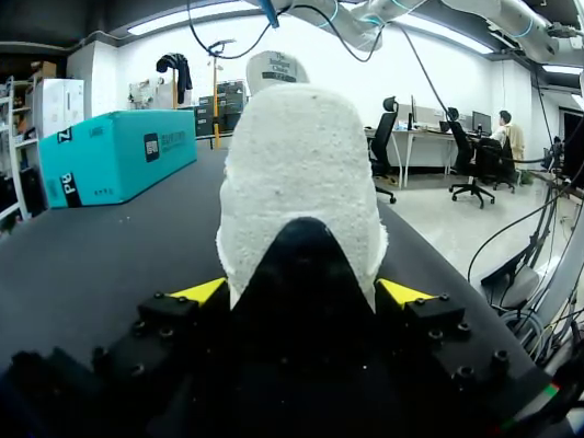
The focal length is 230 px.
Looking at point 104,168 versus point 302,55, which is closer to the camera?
point 104,168

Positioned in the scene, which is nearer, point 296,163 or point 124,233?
point 296,163

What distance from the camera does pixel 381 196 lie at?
240.6 cm

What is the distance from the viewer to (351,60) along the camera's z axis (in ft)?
8.287

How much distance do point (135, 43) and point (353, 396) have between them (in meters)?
4.298

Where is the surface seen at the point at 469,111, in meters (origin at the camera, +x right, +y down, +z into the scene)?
(3.000, -1.766, 2.717)

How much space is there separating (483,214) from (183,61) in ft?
12.311

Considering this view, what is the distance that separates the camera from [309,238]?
0.079m

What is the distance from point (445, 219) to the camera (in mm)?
1871

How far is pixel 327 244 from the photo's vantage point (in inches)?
3.10

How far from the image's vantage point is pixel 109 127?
0.260m

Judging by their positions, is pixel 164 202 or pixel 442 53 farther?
pixel 442 53

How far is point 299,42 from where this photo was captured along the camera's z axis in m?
2.420

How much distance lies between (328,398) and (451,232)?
2.063 meters

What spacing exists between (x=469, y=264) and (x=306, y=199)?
67.18 inches

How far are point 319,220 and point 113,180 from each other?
0.382 m

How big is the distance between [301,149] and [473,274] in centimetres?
163.6

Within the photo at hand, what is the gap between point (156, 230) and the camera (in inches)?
9.18

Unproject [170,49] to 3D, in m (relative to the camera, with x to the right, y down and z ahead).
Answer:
(-1.812, -2.410, 2.332)

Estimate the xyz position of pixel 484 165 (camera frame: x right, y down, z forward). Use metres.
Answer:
(2.114, -0.540, 1.827)

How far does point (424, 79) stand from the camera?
2.589m

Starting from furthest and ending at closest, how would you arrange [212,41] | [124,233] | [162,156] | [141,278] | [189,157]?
[212,41] > [189,157] > [162,156] > [124,233] > [141,278]

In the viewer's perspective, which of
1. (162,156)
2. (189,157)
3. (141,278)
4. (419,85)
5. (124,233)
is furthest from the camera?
(419,85)
